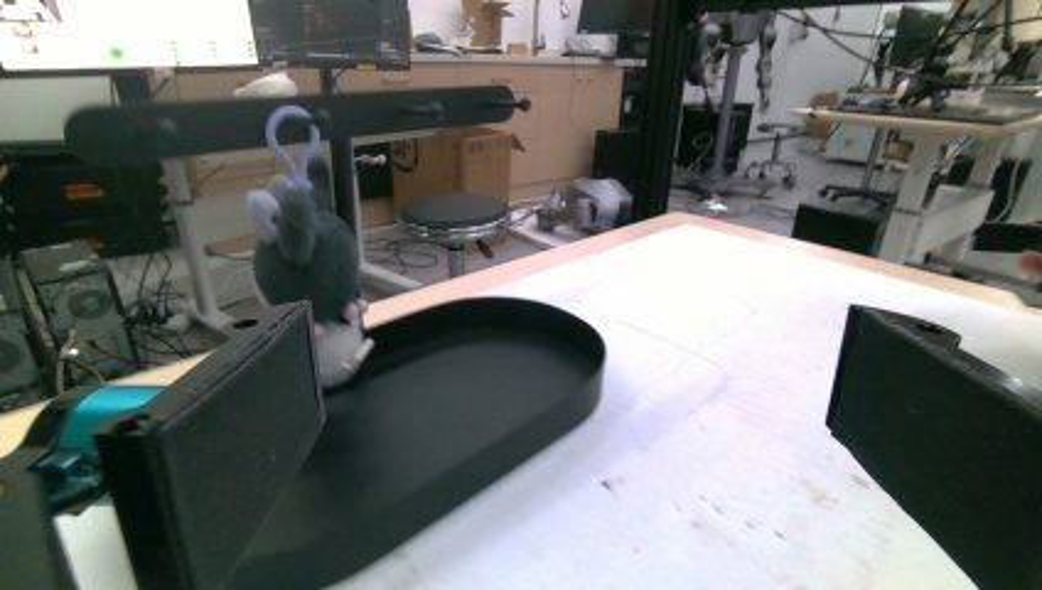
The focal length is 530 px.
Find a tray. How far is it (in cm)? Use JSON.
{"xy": [475, 384], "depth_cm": 37.7}
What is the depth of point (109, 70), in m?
1.294
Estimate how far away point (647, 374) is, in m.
0.397
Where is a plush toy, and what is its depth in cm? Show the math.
Position in the image: (305, 254)
Edge pixels: (254, 255), (356, 239)
Size in pixels = √((356 - 254)² + (255 - 239)²) = 103 px
Actual size ≈ 5.3 cm
Distance = focal length · actual size / size in pixels = 530 · 5.3 / 103 = 27.3 cm
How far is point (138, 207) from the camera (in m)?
2.315
